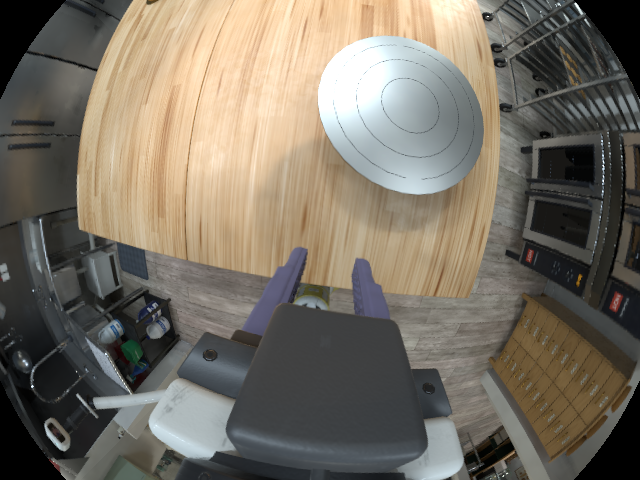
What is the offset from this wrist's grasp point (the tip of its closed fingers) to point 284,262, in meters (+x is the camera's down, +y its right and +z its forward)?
(0.033, -0.088, 0.298)

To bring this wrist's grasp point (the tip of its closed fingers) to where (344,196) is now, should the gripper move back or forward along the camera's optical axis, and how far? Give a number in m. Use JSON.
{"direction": "forward", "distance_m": 0.255}

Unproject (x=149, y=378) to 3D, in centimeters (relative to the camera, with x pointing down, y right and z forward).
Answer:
(124.3, -153.1, 114.9)

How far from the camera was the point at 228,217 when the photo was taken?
17.66 inches

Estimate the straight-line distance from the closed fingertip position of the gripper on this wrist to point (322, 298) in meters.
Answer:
0.718

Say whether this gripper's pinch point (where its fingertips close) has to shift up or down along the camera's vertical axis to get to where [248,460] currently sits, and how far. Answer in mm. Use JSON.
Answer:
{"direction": "down", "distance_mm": 23}

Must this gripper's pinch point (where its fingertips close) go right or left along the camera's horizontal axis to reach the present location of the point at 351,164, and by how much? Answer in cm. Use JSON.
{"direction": "right", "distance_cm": 3.9}

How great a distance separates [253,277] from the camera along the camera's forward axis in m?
1.478

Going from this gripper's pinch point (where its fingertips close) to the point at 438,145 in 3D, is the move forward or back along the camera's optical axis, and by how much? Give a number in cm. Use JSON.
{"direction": "forward", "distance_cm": 11.0}

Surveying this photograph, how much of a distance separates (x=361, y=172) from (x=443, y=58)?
287 mm

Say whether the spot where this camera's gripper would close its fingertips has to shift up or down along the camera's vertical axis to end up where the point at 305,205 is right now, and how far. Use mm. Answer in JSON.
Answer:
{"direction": "up", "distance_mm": 89}

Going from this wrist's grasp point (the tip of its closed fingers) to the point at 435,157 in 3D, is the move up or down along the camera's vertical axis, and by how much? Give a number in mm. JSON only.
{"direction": "up", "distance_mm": 150}

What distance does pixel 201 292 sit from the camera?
1.553m

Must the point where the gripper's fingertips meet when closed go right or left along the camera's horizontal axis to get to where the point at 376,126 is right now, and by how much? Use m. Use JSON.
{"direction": "right", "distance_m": 0.078}

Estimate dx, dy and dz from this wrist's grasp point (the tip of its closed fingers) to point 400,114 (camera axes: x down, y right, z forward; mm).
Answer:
(-213, 117, 104)

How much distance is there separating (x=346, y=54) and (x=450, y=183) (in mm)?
275

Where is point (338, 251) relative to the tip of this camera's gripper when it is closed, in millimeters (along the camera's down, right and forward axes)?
(7, 32, 284)

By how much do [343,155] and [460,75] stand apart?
28.6 centimetres

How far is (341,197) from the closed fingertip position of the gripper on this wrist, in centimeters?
27.9

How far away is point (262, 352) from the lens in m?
0.034
